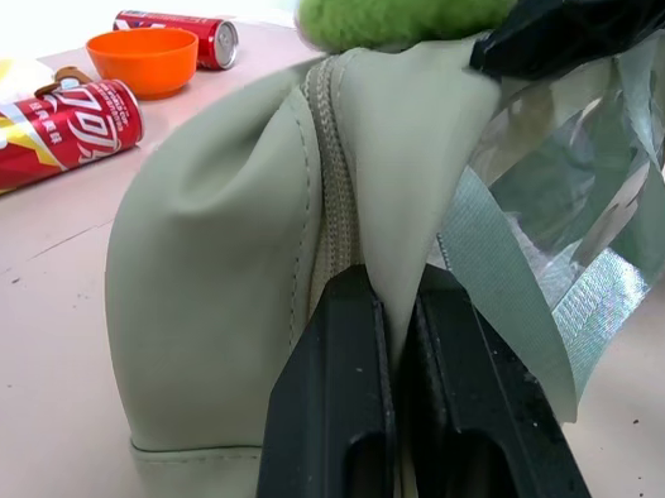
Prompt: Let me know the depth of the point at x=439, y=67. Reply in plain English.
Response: 10 centimeters or so.

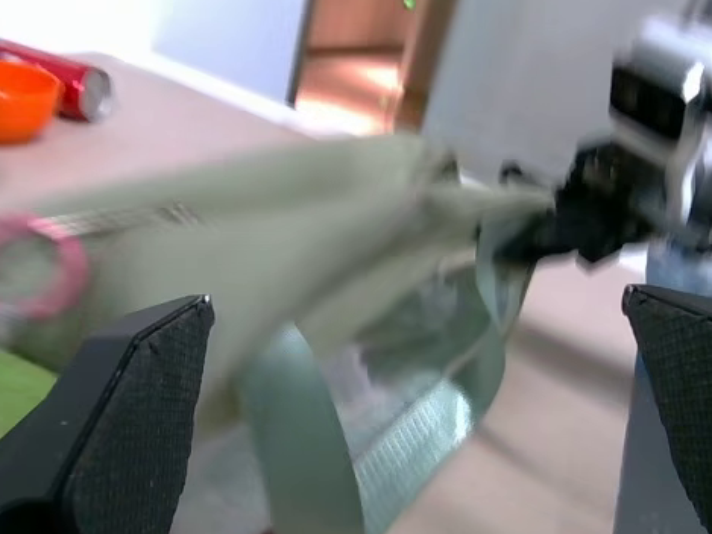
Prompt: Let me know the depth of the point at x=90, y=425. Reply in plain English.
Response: 6 centimeters or so.

